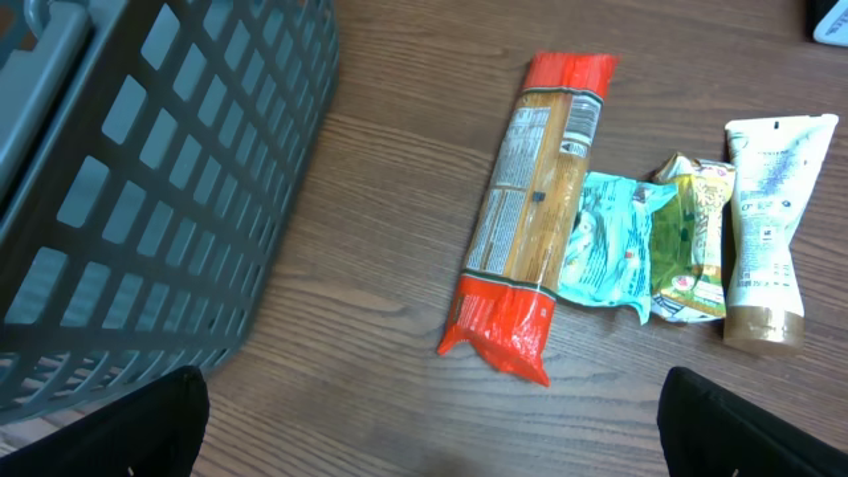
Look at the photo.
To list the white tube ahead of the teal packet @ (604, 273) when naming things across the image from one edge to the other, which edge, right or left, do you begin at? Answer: Right
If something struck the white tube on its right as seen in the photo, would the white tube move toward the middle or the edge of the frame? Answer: The middle
